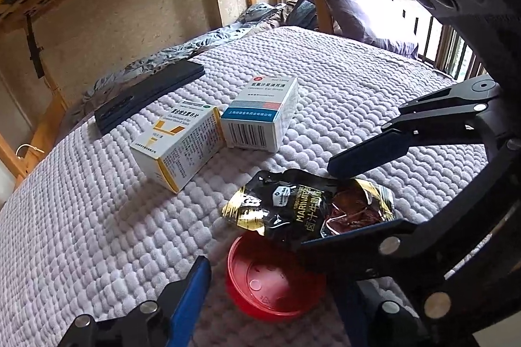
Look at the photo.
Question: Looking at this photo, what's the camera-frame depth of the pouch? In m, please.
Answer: about 0.125 m

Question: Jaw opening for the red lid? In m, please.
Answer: about 0.045 m

